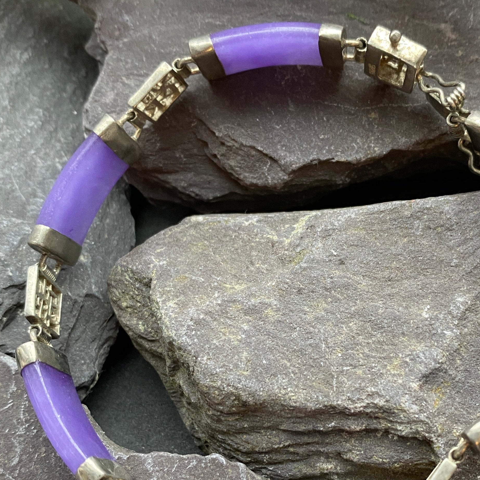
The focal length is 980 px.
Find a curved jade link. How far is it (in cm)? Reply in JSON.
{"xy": [268, 46], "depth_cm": 11.2}
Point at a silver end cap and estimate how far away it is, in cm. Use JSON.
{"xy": [101, 475], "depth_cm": 10.0}
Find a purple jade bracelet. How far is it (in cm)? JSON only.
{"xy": [125, 152], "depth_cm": 11.4}
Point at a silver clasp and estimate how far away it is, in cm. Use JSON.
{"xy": [461, 121], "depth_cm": 11.1}
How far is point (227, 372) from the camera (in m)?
0.104
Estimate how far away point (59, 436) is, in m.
0.104
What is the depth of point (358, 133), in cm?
11.6
